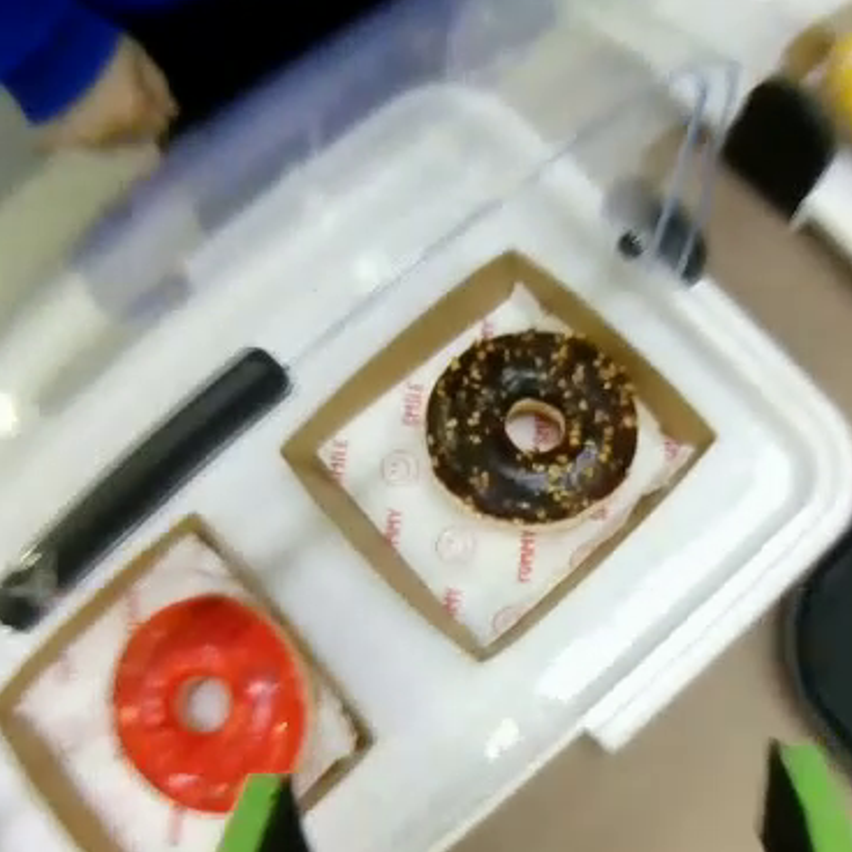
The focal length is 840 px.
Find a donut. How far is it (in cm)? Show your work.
Pixel: (554, 376)
Edges: (426, 439), (636, 418)
Apparent span = sqrt((636 - 426)**2 + (439 - 418)**2) = 211 px
Real span ~ 9.0 cm
Depth = focal length * real span / apparent span = 840 * 9.0 / 211 = 35.8 cm
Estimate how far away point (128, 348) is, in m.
0.208
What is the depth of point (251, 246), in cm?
21.5
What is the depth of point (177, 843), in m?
0.355
